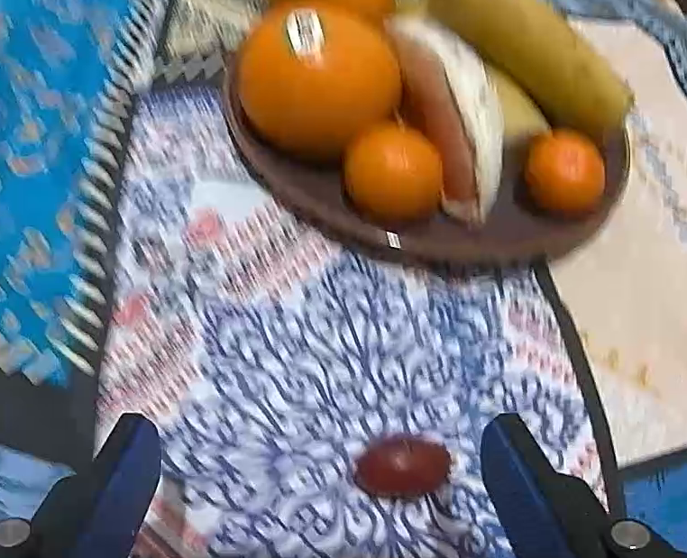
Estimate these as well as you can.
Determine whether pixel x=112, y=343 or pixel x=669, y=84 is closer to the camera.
pixel x=112, y=343

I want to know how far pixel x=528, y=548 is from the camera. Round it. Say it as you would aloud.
three inches

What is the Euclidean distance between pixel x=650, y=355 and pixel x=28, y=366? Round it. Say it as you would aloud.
nine inches

